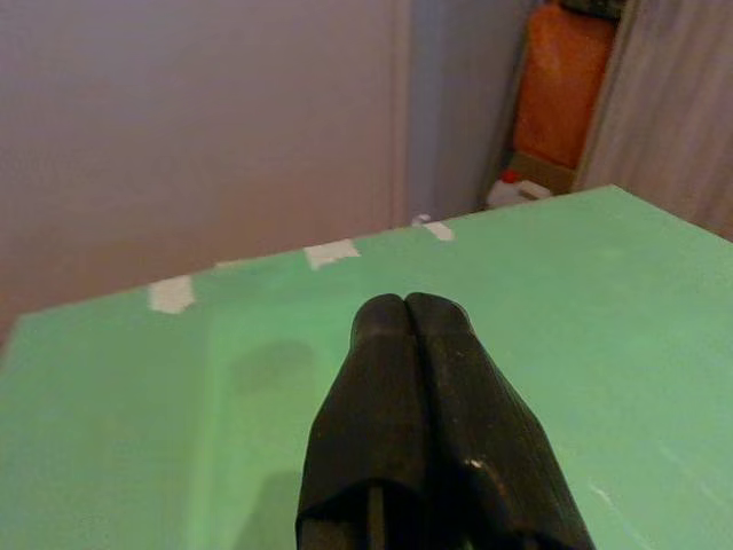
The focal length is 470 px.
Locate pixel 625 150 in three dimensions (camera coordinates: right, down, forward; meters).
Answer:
(0.465, -0.227, 0.845)

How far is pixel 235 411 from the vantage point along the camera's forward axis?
298 millimetres

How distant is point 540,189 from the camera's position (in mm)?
1045

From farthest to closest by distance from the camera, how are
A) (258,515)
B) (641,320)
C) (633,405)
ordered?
1. (641,320)
2. (633,405)
3. (258,515)

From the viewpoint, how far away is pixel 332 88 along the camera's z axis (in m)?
0.856

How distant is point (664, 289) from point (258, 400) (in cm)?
33.8

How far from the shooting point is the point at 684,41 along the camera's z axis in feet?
2.388

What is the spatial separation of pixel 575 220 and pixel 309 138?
0.549m

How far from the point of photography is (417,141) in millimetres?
1026

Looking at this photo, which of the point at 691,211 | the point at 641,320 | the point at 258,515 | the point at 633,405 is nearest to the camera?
the point at 258,515

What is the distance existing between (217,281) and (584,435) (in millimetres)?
303

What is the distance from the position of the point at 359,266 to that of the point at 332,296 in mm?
45

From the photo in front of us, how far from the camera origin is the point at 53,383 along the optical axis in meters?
0.324

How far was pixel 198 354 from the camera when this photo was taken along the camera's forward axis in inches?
13.32

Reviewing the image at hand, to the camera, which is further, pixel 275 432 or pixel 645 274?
pixel 645 274

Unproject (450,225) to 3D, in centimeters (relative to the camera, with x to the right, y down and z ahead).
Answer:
(8.2, -5.1, 47.4)

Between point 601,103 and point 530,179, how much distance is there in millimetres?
264

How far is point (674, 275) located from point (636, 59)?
1.815ft

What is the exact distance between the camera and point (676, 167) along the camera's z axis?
80.2 cm

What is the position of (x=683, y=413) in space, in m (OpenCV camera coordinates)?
(0.195, 0.086, 0.290)

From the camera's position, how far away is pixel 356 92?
2.901 feet

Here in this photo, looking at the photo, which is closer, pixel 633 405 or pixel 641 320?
pixel 633 405

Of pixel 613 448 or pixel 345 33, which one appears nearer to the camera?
pixel 613 448
